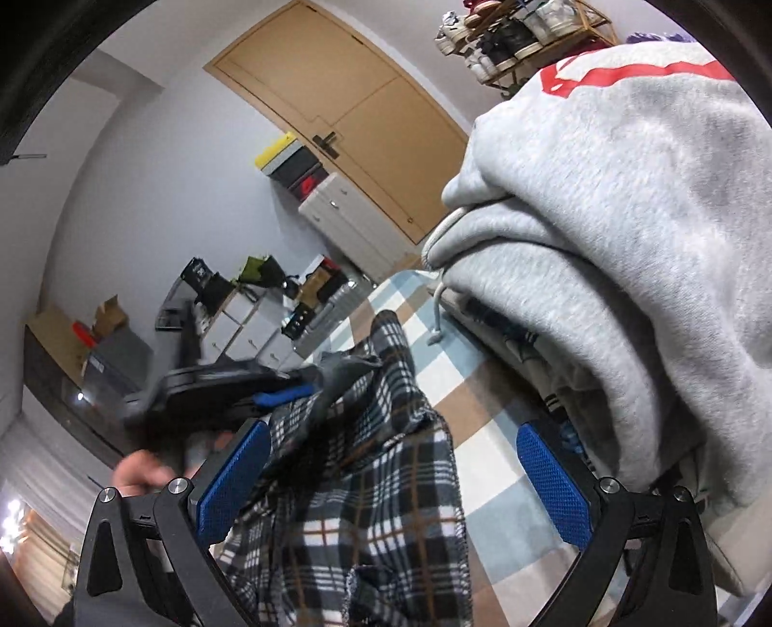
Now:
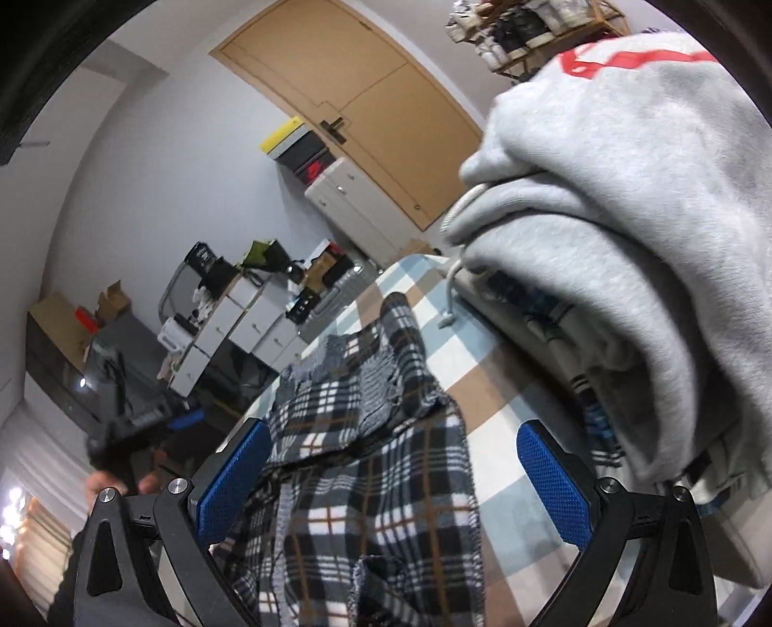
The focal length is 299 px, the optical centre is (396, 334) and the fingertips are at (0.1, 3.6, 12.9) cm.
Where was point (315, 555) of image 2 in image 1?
[311, 566]
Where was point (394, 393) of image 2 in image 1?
[384, 409]
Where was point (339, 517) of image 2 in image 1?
[333, 529]
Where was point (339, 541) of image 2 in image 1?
[333, 552]
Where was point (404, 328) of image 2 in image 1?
[393, 346]
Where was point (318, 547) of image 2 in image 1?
[313, 558]
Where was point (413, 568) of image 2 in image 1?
[404, 577]
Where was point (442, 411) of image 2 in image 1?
[430, 427]
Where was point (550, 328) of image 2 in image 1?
[526, 348]
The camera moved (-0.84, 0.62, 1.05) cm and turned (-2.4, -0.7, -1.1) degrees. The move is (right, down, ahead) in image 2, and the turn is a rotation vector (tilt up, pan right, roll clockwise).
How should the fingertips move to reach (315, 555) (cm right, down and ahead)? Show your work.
Match in image 1: (311, 566)
Lens distortion: too large to triangulate
Depth by eye ≈ 20.8 cm
Right of the camera ≈ -7.3 cm
Down from the camera ≈ 20.1 cm
Offset = (right, down, depth) - fingertips = (-7.3, 20.1, 20.8) - (0.1, 3.6, 12.9) = (-7.4, 16.5, 7.9) cm
Would the fingertips close on that exact spot? no
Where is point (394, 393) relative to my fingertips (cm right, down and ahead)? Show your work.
Match in image 1: (384, 409)
Lens distortion: small
Without the rotation = (384, 409) rotated by (2.4, 0.7, 1.1) degrees = (386, 396)
Shift in x = 386 - 394 = -8 px, too small to triangulate
Depth by eye ≈ 30.4 cm
Right of the camera = (x - centre x) * depth / focal length = (394 - 396) * 30.4 / 299 = -0.2 cm
Down from the camera = (y - centre y) * depth / focal length = (393 - 334) * 30.4 / 299 = 6.0 cm
Offset = (right, down, depth) - fingertips = (-0.2, 6.0, 30.4) - (0.1, 3.6, 12.9) = (-0.3, 2.4, 17.5) cm
Would the fingertips close on that exact spot? no
